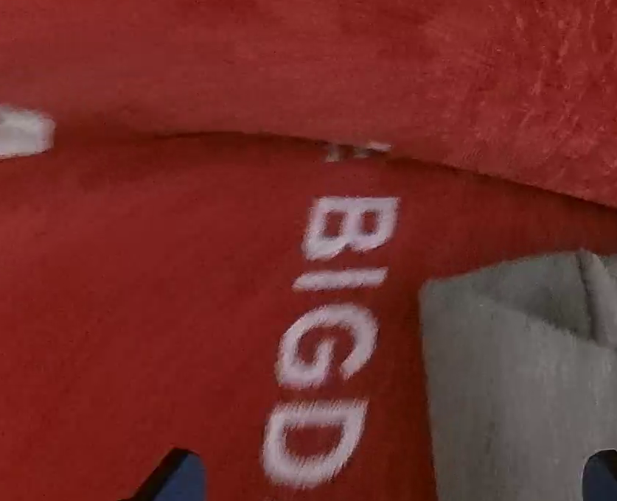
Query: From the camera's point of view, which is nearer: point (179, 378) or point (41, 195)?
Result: That would be point (179, 378).
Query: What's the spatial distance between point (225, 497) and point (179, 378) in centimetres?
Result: That's roughly 5.1 centimetres.
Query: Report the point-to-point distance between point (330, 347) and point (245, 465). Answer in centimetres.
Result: Roughly 5.7 centimetres in a straight line.
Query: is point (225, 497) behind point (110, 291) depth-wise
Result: no
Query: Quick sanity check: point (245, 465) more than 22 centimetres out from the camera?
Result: no
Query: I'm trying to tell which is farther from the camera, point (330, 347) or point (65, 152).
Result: Point (65, 152) is deeper.
